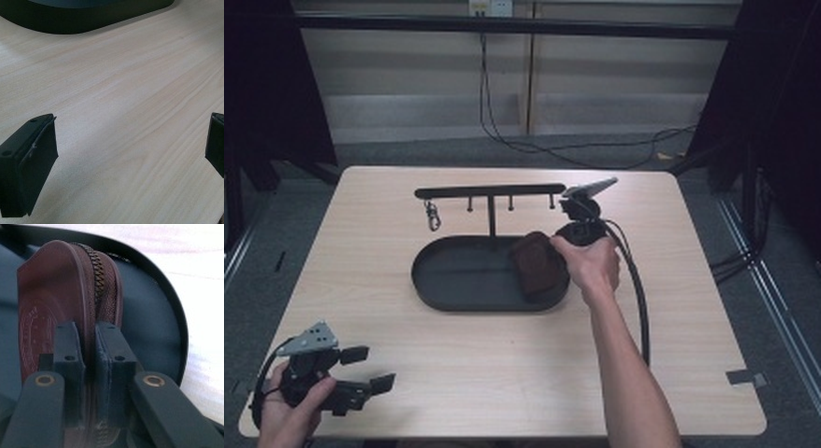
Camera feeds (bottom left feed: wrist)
point 143,323 observed depth (meters)	0.178
3D distance between point 167,293 and point 214,257 (meters)	0.040
depth at point 167,293 (meters)	0.171
further back: point 214,257 or point 54,400	point 214,257
point 212,372 camera distance (meters)	0.172
distant one of point 132,398, point 139,323	point 139,323
Euclidean point 212,372–point 139,323 (meters)	0.054
